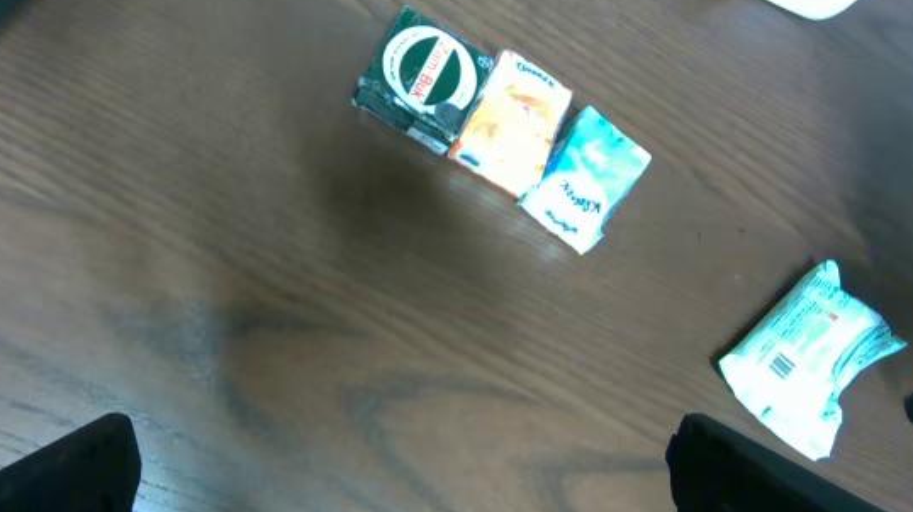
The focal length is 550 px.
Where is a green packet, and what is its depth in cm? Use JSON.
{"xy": [423, 77], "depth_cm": 30.6}
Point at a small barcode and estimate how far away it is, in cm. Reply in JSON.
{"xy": [781, 365], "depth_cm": 34.8}
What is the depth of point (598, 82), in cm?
37.7
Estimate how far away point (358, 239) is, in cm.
29.9
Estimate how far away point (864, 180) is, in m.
0.436
